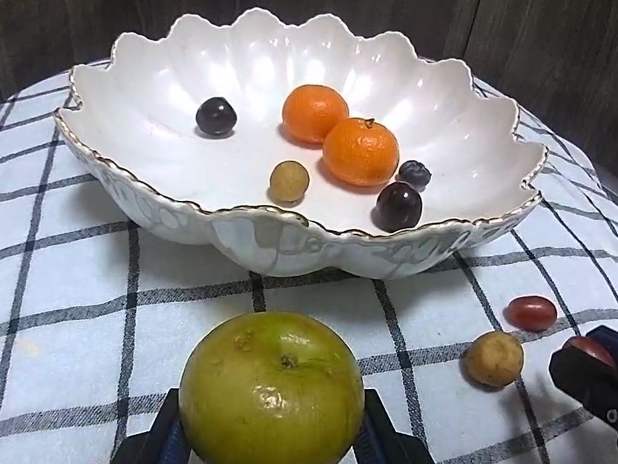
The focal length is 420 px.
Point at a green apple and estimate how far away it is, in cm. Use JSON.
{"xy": [270, 393], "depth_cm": 8.9}
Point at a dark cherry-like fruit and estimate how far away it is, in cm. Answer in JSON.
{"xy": [399, 205], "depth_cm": 21.2}
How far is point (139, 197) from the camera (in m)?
0.146
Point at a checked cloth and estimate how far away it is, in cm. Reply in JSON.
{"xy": [39, 328], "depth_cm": 17.4}
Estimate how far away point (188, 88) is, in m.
0.281
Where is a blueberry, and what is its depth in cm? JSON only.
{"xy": [410, 172], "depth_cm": 24.6}
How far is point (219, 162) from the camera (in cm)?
25.3
